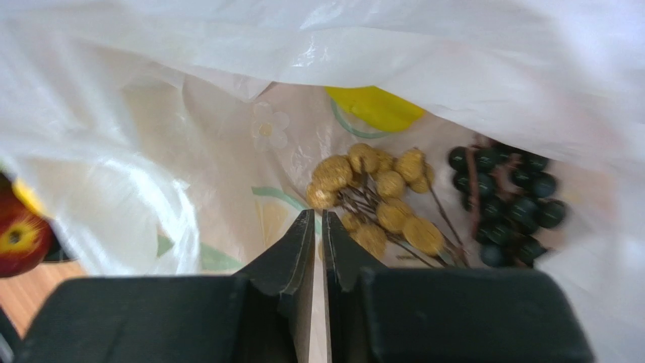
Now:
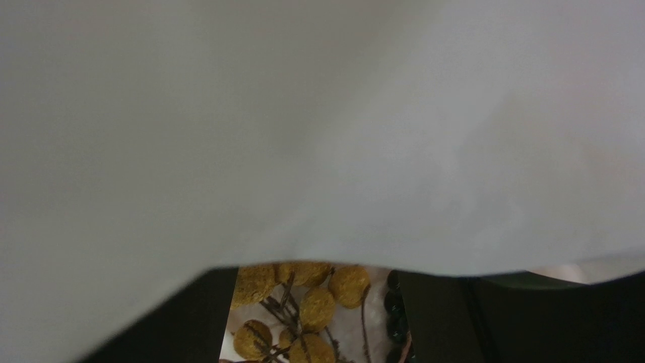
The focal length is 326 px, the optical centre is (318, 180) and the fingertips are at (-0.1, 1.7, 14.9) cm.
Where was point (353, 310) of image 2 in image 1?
[424, 194]
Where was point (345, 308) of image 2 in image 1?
[417, 193]
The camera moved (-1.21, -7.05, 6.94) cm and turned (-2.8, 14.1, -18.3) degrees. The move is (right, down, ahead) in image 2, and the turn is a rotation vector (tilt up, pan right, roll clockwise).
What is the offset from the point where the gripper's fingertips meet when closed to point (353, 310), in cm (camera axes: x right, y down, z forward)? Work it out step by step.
Match in image 1: (424, 194)
Lens distortion: small
Without the rotation = (424, 194) rotated by (2.8, -14.1, 18.3) degrees = (335, 197)
Disparity in y = 197 - 310 = -113 px
Pixels from centre = 197 - 180 = 17 px
Depth = (focal length * move down - pixels from centre * move ahead) / disparity = (326 * (-7.05) - 17 * 6.94) / (-113) = (-2298.3 - 117.98) / (-113) = -2416.28 / (-113) = 21.4 cm
Right of the camera = (x - centre x) * depth / focal length = (353 - 318) * 21.4 / 326 = 2.3 cm
Down from the camera = (y - centre y) * depth / focal length = (310 - 180) * 21.4 / 326 = 8.5 cm
Offset = (right, down, depth) - fingertips = (2.3, 8.5, 21.4) - (-0.1, 1.7, 14.9) = (2.4, 6.8, 6.5) cm
Would the fingertips close on that exact spot? no
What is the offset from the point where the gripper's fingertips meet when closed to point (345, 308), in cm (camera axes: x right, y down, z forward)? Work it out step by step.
Match in image 1: (417, 193)
Lens distortion: small
Without the rotation = (417, 193) rotated by (2.8, -14.1, 18.3) degrees = (329, 194)
Disparity in y = 194 - 308 = -114 px
Pixels from centre = 194 - 180 = 14 px
Depth = (focal length * move down - pixels from centre * move ahead) / disparity = (326 * (-7.05) - 14 * 6.94) / (-114) = (-2298.3 - 97.16) / (-114) = -2395.46 / (-114) = 21.0 cm
Right of the camera = (x - centre x) * depth / focal length = (345 - 318) * 21.0 / 326 = 1.7 cm
Down from the camera = (y - centre y) * depth / focal length = (308 - 180) * 21.0 / 326 = 8.2 cm
Offset = (right, down, depth) - fingertips = (1.7, 8.2, 21.0) - (-0.1, 1.7, 14.9) = (1.8, 6.5, 6.1) cm
Would the fingertips close on that exact spot? no
